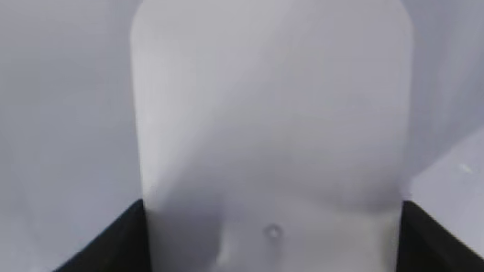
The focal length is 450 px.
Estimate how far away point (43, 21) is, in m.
0.131
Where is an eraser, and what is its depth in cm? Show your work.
Location: (270, 131)
Edges: (140, 169), (401, 169)
Span in pixels = 401 − 140 = 261 px
Physical span ≈ 6.1 cm
Distance from the camera = focal length × physical span ÷ span in pixels = 450 × 6.1 ÷ 261 = 10.5 cm
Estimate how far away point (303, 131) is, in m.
0.103
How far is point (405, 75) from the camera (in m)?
0.100
